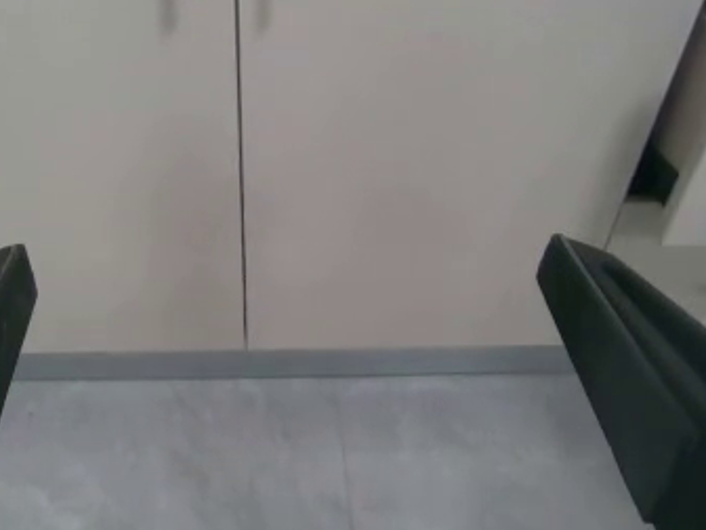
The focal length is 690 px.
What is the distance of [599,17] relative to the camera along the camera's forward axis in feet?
2.106

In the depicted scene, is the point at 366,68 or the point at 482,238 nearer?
the point at 366,68

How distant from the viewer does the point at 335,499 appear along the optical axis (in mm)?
833

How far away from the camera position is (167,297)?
0.784 m

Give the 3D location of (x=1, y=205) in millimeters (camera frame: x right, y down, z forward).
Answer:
(-365, -64, 662)

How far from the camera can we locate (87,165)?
65.0cm

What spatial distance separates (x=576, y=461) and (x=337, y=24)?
0.637 metres

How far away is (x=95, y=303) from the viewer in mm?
772

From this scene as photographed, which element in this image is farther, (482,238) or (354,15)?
(482,238)

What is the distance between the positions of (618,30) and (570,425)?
1.753ft

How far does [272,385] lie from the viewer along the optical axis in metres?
0.981

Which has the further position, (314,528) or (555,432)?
(555,432)

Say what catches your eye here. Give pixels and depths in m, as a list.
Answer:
- grey floor tiles (261, 476): 0.848 m
- double cabinet doors (200, 97): 0.625 m

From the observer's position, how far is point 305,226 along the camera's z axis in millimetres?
743

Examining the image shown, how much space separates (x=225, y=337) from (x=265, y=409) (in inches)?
6.06

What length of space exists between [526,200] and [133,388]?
0.584m

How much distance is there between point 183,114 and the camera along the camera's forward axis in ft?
2.078

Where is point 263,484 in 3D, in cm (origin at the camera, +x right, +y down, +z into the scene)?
(-11.3, 27.6, 83.7)
